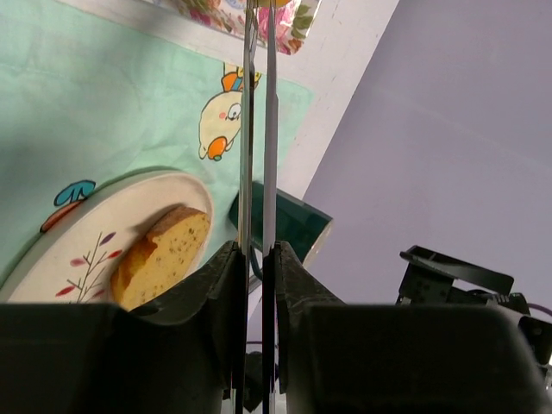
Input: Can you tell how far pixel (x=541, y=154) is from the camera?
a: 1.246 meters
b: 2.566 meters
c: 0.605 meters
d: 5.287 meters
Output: c
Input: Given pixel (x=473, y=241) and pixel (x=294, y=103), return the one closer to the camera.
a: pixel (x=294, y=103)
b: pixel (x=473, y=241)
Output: a
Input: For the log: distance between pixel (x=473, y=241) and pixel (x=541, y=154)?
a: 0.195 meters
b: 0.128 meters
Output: a
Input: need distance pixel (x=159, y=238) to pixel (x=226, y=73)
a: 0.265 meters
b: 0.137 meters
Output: b
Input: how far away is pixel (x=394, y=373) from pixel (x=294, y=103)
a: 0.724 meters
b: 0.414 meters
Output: b
